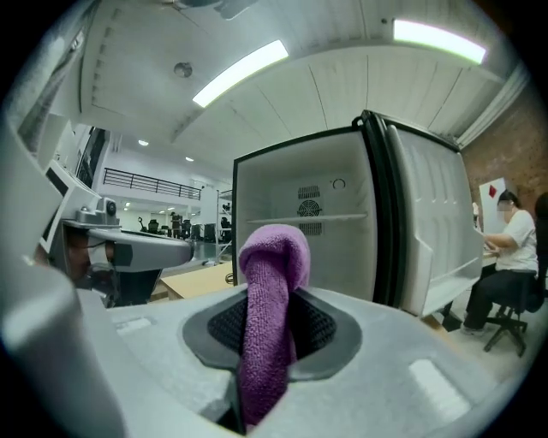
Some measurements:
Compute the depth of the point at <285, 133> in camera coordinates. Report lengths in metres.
2.323

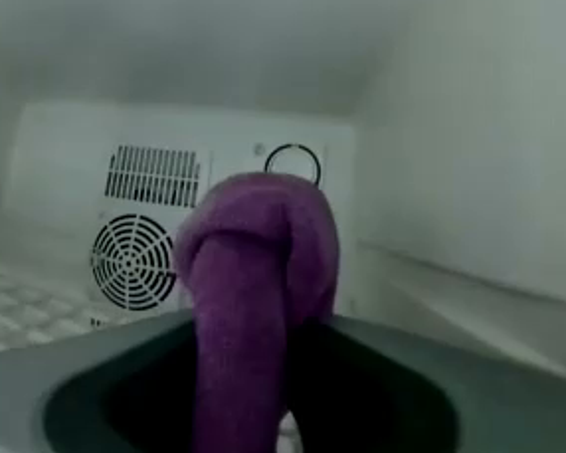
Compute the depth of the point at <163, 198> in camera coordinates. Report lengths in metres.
0.235

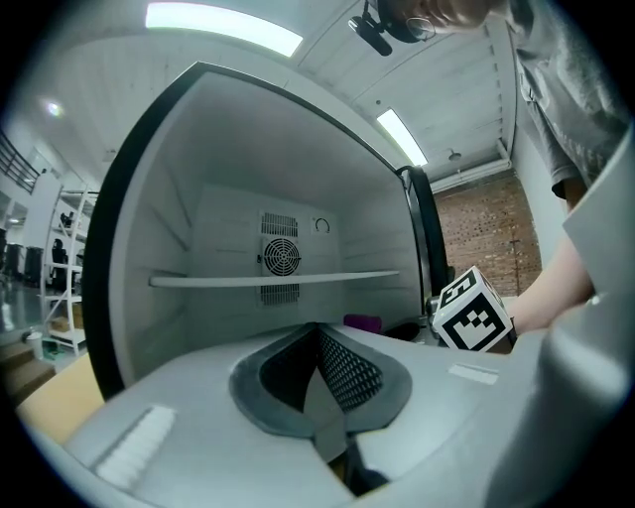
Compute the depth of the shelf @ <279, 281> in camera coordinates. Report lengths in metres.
0.131

